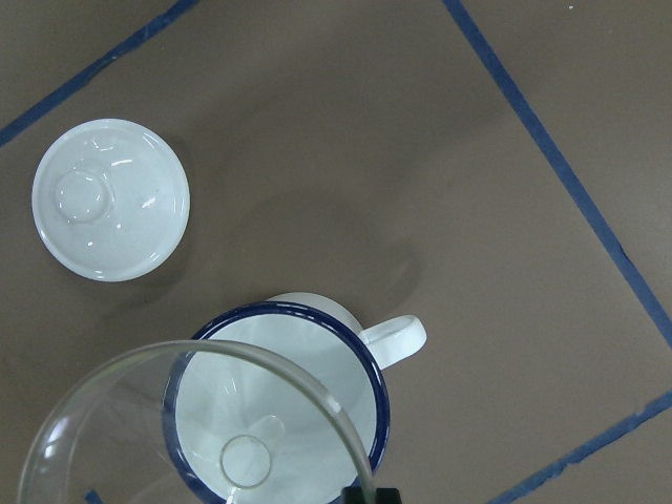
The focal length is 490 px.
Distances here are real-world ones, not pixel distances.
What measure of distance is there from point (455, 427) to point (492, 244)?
0.410ft

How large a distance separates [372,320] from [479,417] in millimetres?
96

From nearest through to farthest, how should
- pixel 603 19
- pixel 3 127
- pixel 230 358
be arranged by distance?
pixel 230 358
pixel 603 19
pixel 3 127

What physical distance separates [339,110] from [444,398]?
0.669 ft

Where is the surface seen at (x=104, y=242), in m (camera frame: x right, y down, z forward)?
(-0.149, -0.008, 0.313)

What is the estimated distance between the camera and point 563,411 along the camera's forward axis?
1.049 feet

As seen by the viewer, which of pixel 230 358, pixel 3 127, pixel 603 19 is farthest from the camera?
pixel 3 127

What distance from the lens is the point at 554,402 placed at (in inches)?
12.60

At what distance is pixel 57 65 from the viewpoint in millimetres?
335

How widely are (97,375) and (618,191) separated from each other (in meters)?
0.317

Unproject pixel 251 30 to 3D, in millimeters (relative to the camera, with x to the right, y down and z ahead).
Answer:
(-57, -149, 326)

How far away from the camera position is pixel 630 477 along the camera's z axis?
31.8cm

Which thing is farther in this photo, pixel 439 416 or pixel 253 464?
pixel 439 416

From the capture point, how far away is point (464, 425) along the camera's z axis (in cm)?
32.5

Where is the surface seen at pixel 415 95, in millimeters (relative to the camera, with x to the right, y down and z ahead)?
(52, -104, 320)

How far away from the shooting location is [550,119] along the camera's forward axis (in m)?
0.315

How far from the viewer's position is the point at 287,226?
0.328 m

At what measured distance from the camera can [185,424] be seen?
0.217 m

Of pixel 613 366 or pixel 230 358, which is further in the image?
pixel 613 366

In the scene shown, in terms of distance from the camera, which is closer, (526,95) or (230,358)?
(230,358)

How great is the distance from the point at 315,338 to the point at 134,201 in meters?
0.160

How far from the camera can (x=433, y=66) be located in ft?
1.046

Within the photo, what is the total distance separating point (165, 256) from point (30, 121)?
13.7 cm
